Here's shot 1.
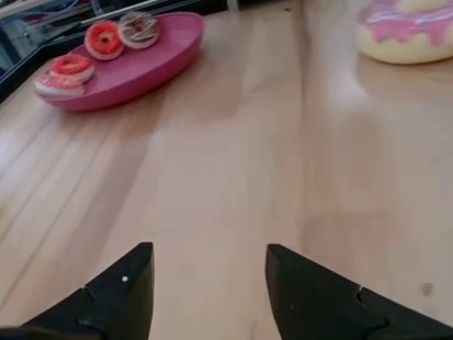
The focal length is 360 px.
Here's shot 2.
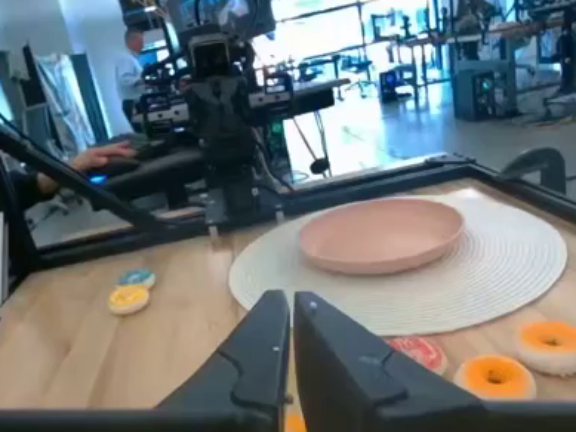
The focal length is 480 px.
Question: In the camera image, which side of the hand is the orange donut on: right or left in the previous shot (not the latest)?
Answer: Left

